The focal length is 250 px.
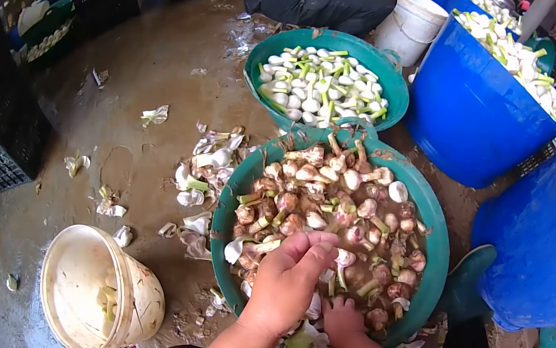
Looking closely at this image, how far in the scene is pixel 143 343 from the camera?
49.0cm

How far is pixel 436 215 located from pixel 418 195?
7.4 centimetres

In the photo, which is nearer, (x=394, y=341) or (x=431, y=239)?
(x=394, y=341)

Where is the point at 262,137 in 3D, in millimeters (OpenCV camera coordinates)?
(-53, -123, 848)

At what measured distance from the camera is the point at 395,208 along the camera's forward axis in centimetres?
59.1

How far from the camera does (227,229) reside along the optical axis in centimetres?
52.2

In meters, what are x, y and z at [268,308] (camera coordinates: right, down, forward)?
(-0.011, 0.107, 0.182)

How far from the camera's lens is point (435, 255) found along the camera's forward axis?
0.500 m

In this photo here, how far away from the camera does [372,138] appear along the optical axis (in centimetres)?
62.9

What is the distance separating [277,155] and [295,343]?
1.394 feet

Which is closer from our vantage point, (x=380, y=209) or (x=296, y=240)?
(x=296, y=240)

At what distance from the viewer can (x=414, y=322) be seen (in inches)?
15.94

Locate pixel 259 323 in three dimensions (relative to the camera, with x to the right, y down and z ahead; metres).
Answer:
(-0.019, 0.119, 0.178)

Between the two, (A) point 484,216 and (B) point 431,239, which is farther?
(A) point 484,216

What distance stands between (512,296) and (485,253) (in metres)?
0.174

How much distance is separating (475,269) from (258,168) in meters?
0.662

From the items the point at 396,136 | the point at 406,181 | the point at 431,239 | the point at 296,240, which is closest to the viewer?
the point at 296,240

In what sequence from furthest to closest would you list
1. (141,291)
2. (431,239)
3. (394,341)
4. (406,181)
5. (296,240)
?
(406,181) > (431,239) > (141,291) > (394,341) > (296,240)

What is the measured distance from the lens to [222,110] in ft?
2.960

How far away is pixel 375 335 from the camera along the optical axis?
41.7 cm

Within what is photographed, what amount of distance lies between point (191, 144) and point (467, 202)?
1019 millimetres

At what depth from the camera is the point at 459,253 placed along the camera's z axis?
66.3cm

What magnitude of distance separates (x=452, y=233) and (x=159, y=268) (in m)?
0.944
